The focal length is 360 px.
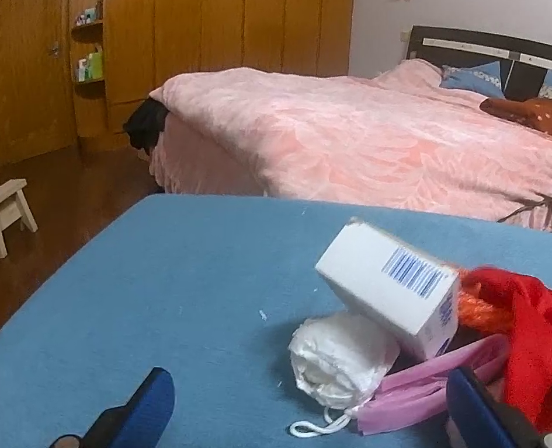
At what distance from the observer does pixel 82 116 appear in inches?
104.28

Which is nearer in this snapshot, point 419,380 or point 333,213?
point 419,380

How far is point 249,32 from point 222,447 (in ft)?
10.494

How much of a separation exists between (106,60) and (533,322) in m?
2.989

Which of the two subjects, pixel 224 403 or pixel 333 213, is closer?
pixel 224 403

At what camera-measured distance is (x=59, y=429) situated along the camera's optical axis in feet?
0.505

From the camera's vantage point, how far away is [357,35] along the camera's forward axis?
10.358ft

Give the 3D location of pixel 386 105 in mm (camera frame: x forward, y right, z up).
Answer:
(1107, 357, 403)

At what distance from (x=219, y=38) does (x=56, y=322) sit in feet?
9.793

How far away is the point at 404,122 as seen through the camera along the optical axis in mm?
754

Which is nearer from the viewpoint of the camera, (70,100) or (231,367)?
(231,367)

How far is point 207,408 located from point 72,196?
81.87 inches

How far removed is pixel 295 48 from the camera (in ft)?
10.001

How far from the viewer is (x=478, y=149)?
0.685 meters

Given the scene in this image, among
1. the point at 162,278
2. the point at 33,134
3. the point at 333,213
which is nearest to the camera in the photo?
the point at 162,278

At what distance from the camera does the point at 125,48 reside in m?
2.399

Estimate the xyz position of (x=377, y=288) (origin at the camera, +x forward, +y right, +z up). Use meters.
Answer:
(0.138, 0.041, -0.026)

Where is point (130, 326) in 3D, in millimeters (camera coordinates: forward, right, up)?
(235, -106, -71)

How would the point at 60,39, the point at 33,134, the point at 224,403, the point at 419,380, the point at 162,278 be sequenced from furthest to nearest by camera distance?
the point at 33,134 → the point at 60,39 → the point at 162,278 → the point at 224,403 → the point at 419,380

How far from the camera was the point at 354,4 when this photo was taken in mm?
3061

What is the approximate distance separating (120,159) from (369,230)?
264.6 cm

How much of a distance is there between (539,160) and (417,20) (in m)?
2.338

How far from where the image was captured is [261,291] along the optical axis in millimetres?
273
